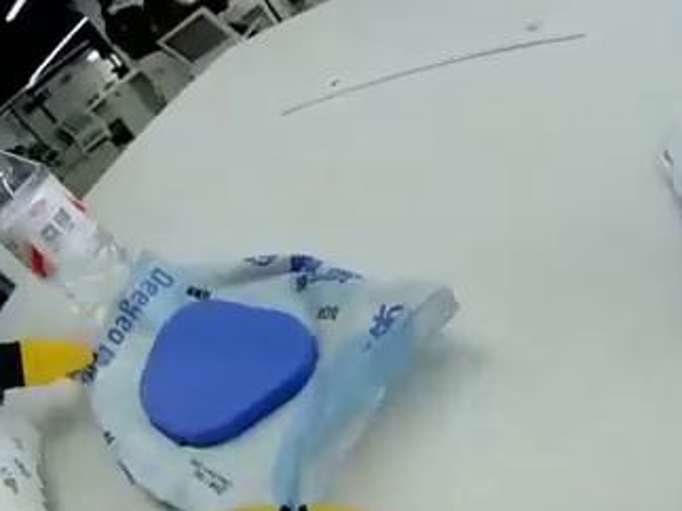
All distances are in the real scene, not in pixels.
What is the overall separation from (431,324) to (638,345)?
0.075 m

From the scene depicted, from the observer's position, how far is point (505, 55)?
31.0cm

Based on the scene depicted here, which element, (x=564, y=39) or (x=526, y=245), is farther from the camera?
(x=564, y=39)

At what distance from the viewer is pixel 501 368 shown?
14.3 centimetres

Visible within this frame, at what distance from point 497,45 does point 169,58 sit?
10.636 ft

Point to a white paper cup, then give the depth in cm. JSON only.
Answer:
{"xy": [5, 482], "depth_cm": 14.7}

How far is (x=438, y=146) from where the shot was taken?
25.8cm

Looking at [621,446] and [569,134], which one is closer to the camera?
[621,446]

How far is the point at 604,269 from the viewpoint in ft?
0.490

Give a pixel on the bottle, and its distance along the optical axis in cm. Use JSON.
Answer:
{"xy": [36, 229], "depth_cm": 22.8}

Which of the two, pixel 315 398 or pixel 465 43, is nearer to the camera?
pixel 315 398

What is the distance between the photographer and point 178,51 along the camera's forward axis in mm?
2623

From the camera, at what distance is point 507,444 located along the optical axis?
12.3cm

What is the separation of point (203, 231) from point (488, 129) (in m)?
0.213

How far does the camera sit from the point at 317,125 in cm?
36.4

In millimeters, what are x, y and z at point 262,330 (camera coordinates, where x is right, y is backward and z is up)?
(-33, -186, -32)

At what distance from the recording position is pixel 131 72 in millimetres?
3567

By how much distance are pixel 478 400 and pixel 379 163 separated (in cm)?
17.2

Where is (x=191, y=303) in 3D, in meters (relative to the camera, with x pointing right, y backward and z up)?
(-0.082, -0.233, -0.025)
